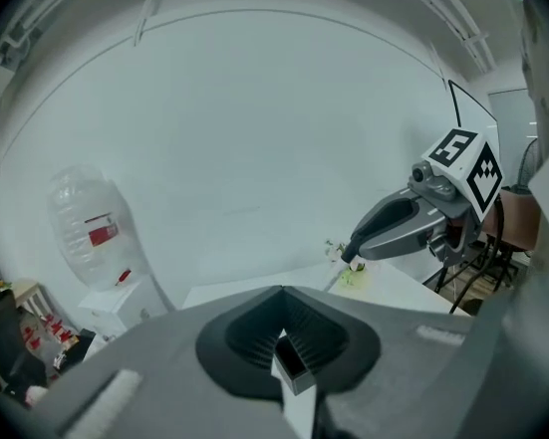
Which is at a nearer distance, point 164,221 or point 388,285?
point 388,285

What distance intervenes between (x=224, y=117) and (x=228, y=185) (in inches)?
10.79

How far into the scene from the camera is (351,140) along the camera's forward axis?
610 mm

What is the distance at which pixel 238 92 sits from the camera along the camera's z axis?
1.587ft

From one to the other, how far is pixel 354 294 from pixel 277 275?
337mm

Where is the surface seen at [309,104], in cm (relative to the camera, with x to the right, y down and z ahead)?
(14.9, -50.1, 53.9)

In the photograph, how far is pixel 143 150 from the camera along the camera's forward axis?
18.69 inches

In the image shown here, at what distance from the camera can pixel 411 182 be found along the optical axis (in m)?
0.16

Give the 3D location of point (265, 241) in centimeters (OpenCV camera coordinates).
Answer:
(-4.0, 9.7, 65.9)

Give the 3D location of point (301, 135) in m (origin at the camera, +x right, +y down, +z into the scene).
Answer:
(0.112, -0.352, 0.572)

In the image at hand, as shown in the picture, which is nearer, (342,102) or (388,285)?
(388,285)

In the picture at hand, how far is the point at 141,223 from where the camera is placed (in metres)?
0.54

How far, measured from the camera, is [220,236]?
620mm

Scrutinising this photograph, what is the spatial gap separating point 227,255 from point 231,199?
0.808 feet

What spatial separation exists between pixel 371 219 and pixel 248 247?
21.39 inches

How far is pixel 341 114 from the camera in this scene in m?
0.57

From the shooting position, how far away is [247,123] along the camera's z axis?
0.53 m

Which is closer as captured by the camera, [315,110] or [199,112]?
[199,112]

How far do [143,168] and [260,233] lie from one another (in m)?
0.57

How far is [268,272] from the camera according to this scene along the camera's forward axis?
69.1 centimetres

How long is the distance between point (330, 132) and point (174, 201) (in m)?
0.73
